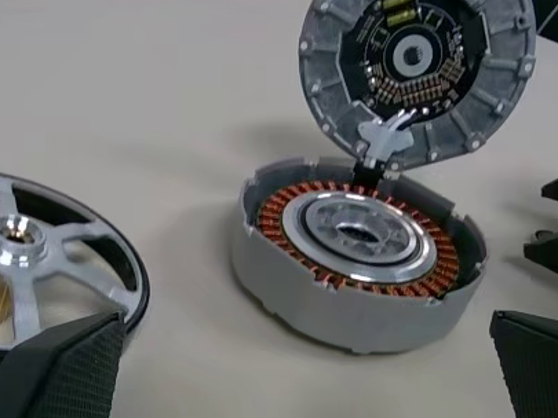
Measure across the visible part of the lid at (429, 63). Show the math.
Actual size: about 9.0 cm
Endpoints: (299, 63), (533, 63)
Apparent size = 533 - 299 = 234 px
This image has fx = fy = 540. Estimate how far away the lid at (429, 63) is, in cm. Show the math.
Distance = focal length * actual size / apparent size = 540 * 9.0 / 234 = 20.8 cm
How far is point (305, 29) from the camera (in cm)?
21.6
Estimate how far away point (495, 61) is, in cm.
20.9
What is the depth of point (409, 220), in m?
0.212
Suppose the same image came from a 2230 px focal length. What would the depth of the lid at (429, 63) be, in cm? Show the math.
Distance = focal length * actual size / apparent size = 2230 * 9.0 / 234 = 85.8 cm
